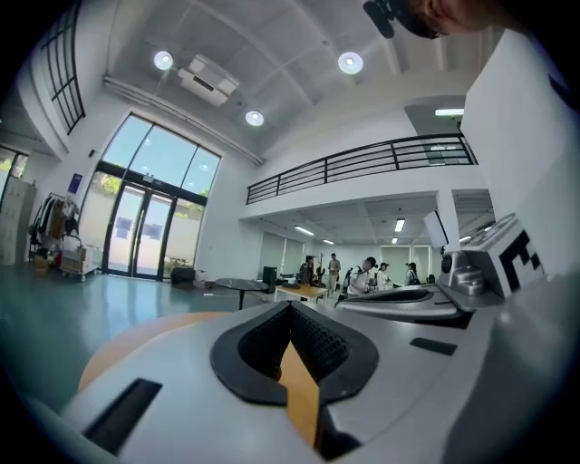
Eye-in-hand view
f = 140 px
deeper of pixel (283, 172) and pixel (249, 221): Pixel (249, 221)
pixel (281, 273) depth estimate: 5.87 m
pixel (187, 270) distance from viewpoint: 2.92 m
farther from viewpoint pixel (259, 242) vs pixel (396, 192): Pixel (259, 242)
